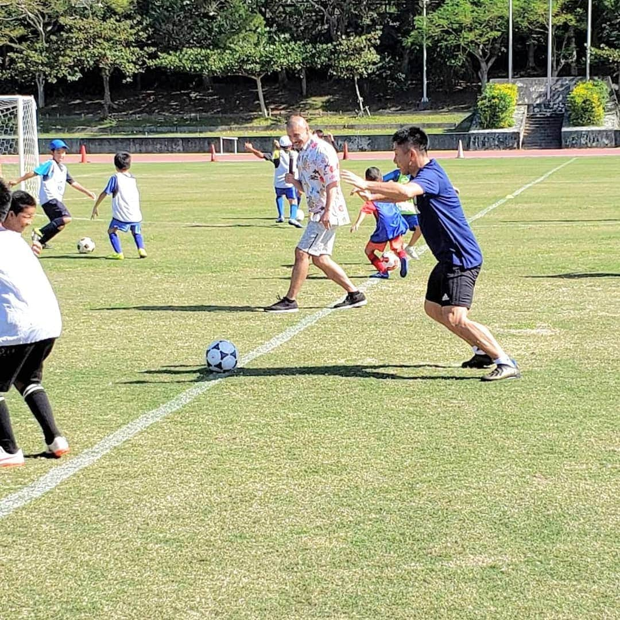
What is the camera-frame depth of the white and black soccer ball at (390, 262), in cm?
1282.8
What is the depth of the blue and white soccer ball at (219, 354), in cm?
798.8
